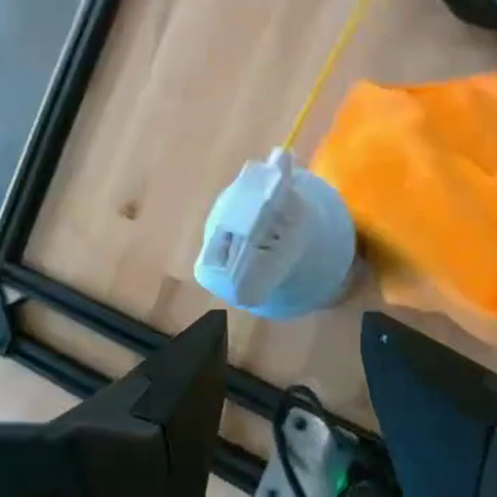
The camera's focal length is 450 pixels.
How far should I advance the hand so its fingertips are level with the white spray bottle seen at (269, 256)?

46 millimetres

